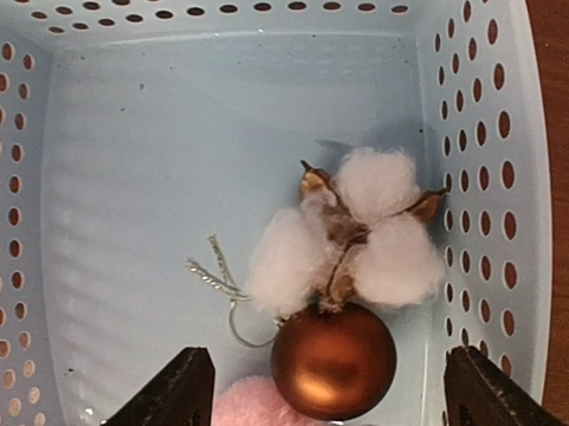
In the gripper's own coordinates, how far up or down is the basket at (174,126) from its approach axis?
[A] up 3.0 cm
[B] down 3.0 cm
[A]
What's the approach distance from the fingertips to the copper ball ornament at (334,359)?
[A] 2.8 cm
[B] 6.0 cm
[A]
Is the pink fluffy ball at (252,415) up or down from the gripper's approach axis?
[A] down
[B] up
[A]
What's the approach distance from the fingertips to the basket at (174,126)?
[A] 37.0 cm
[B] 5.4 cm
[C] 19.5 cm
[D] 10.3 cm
[D]
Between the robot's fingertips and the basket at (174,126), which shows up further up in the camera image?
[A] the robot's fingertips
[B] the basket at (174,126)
[B]
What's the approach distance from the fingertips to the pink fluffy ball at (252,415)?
1.7 cm
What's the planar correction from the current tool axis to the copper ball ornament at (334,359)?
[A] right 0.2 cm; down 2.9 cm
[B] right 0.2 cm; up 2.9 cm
[A]
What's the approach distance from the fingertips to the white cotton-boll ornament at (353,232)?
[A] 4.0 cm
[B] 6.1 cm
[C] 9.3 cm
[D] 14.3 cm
[B]
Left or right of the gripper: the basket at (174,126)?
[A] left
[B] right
[A]
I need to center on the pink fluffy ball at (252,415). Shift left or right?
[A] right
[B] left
[B]
